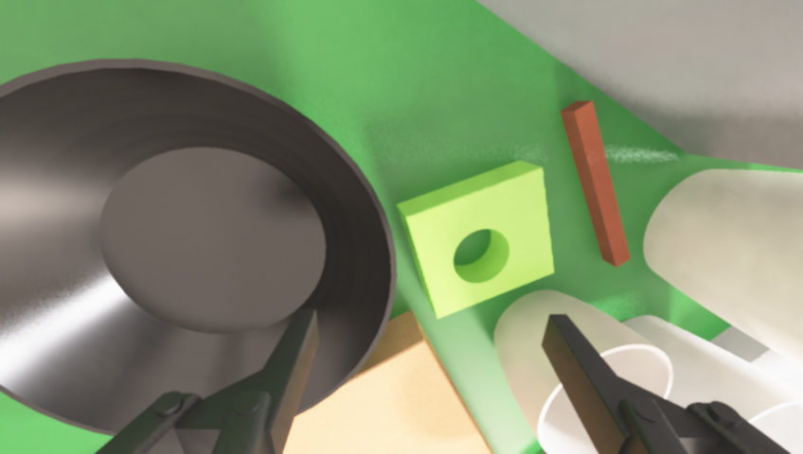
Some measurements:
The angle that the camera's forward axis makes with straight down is 24 deg.
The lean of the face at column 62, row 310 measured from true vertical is 38 deg.
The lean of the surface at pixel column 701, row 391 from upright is 5 deg.
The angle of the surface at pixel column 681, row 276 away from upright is 7 deg.
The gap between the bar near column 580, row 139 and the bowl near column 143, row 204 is 4 in.
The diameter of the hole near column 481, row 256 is 1 in.
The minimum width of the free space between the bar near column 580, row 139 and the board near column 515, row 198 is 1 in.
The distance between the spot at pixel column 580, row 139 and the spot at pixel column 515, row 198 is 2 in.
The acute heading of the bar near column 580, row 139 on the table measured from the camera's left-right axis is 61 deg.
